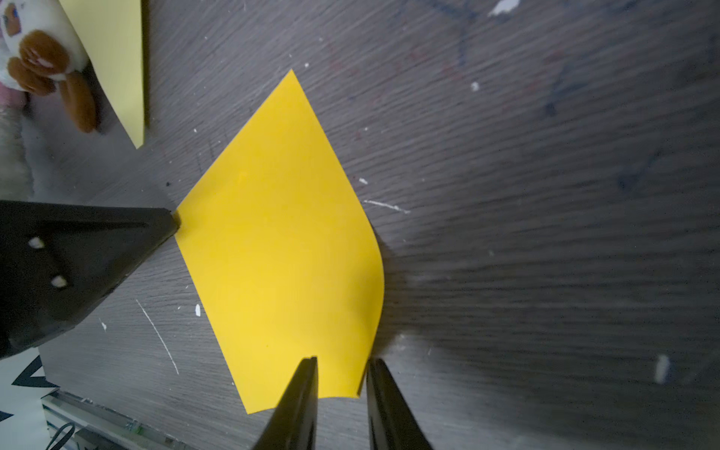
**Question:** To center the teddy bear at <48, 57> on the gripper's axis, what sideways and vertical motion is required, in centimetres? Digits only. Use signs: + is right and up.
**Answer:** [-22.4, 11.1]

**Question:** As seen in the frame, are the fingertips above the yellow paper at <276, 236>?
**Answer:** no

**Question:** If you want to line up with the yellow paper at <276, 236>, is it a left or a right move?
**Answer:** left

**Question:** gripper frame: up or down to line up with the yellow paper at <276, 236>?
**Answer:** up

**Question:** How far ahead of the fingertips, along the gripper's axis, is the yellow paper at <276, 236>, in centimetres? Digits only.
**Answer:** 5.9

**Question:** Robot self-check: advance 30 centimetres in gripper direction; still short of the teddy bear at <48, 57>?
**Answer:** no

